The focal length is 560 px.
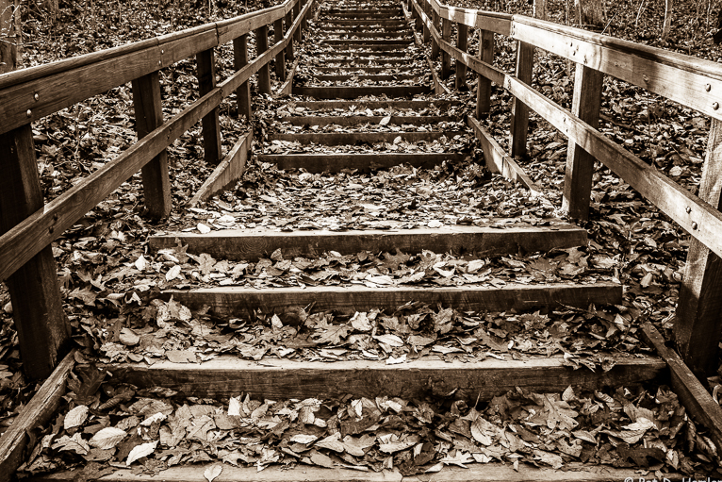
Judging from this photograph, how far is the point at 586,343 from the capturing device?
9.38ft

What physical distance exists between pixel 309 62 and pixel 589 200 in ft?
23.3

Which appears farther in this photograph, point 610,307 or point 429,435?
point 610,307

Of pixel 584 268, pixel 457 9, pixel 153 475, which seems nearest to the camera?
pixel 153 475

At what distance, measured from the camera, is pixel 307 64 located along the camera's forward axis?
9686mm

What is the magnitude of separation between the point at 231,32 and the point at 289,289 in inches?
118

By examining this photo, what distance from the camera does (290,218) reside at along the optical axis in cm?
422

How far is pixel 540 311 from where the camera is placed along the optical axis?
3119 mm

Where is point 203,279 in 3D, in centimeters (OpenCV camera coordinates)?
(-94, 23, 332)

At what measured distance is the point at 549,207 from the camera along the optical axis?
13.2 feet

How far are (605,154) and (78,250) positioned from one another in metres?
3.20

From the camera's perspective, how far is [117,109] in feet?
20.2

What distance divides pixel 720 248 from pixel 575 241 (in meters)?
1.42

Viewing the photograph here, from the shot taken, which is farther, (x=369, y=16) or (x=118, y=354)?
(x=369, y=16)

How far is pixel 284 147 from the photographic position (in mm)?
5985

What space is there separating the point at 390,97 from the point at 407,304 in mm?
5608

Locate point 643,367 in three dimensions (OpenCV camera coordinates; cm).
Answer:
(136, 61, 268)

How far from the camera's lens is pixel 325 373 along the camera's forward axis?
2.71m

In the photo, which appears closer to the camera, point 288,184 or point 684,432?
point 684,432

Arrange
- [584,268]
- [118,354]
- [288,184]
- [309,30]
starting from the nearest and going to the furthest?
[118,354] → [584,268] → [288,184] → [309,30]

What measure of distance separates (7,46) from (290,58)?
14.1 ft

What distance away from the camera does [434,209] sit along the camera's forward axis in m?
4.45

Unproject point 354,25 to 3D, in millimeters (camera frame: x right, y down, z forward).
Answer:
(-144, -5072, 13215)
